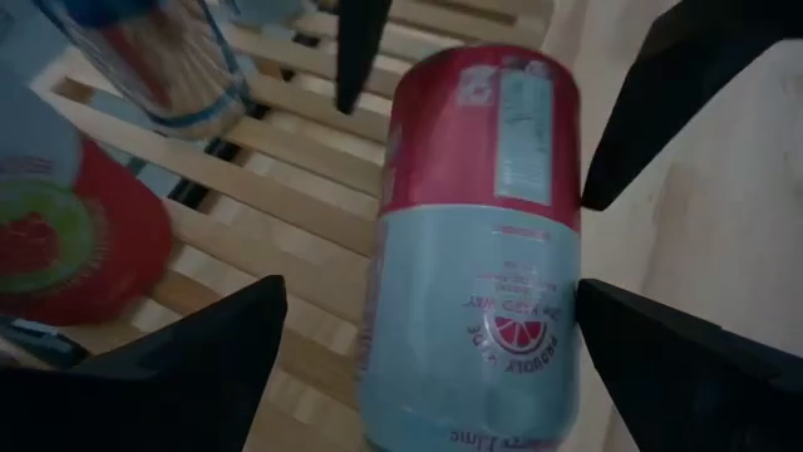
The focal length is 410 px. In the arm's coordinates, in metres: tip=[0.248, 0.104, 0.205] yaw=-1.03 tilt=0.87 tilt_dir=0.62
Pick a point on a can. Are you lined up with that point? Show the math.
Can: at (483, 226)
Going straight down, the gripper lands at: (441, 300)
Error right in the picture ≈ 0.011 m
Error up in the picture ≈ 0.012 m
Picture right, in the arm's axes = (cos(yaw), sin(yaw)) = (cos(-1.03), sin(-1.03)) = (0.515, -0.857)
Picture up, in the arm's axes = (-sin(yaw), cos(yaw)) = (0.857, 0.515)
Move = error right × picture right + error up × picture up = 0.011 × (0.515, -0.857) + 0.012 × (0.857, 0.515) = (0.016, -0.003) m
New position = tip + move = (0.248, 0.104) + (0.016, -0.003) = (0.264, 0.101) m
Length of the move = √(0.016² + (-0.003)²) = 0.016 m
Lined up (within 0.02 m)? 0.016 < 0.02, so yes
